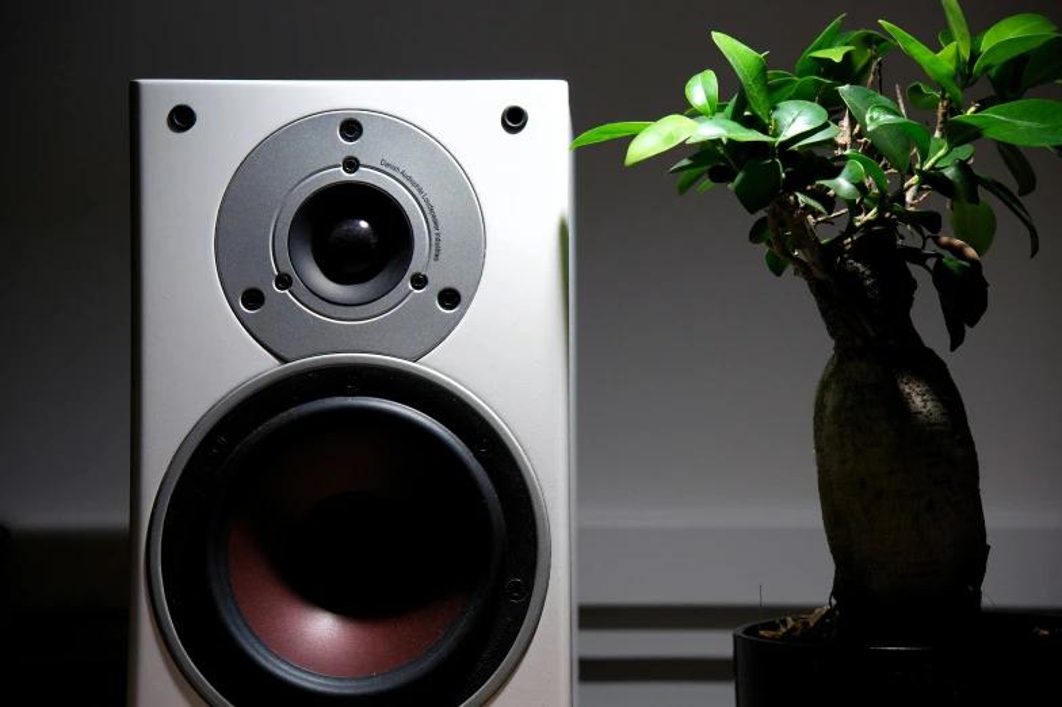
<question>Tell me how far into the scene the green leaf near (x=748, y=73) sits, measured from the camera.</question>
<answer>The green leaf near (x=748, y=73) lies at roughly 57 centimetres from the camera.</answer>
